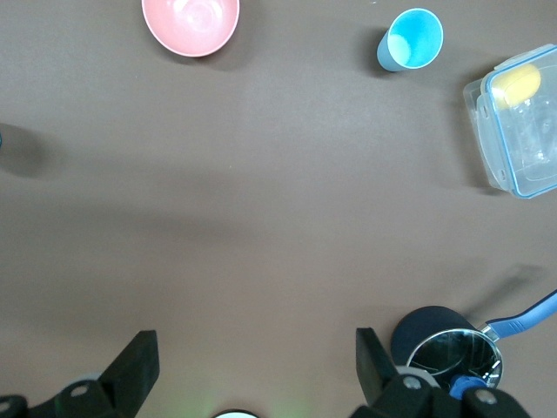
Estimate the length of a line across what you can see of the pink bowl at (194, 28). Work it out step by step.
Actual size ≈ 12.1 cm
Opposite edges: (149, 28), (234, 28)
Apparent size = 234 − 149 = 85 px
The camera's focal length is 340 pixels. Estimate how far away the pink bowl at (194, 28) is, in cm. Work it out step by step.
Depth = focal length × actual size ÷ apparent size = 340 × 12.1 ÷ 85 = 48.4 cm
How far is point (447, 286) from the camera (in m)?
0.628
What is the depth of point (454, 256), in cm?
61.4
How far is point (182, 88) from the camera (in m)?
0.538
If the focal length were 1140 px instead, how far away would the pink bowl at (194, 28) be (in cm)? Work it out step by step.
Depth = focal length × actual size ÷ apparent size = 1140 × 12.1 ÷ 85 = 162.3 cm
